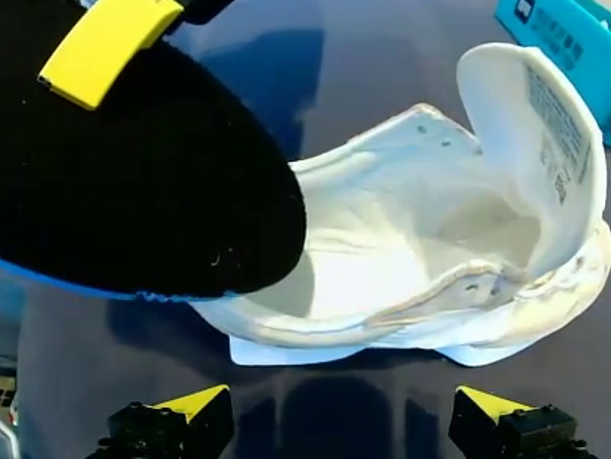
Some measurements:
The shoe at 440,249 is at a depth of 16.7 centimetres.
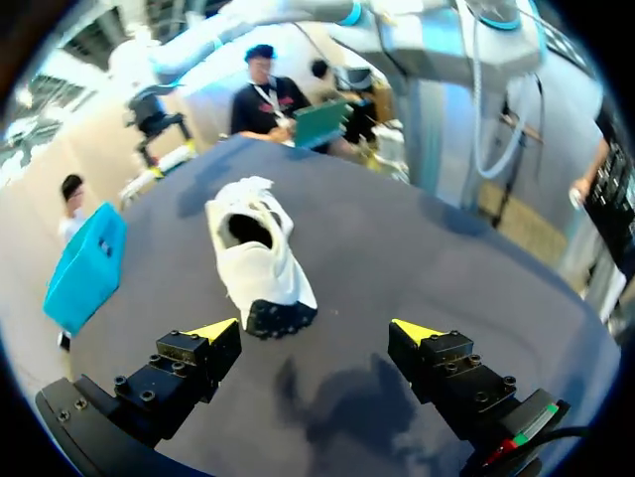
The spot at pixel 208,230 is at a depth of 39.5 centimetres.
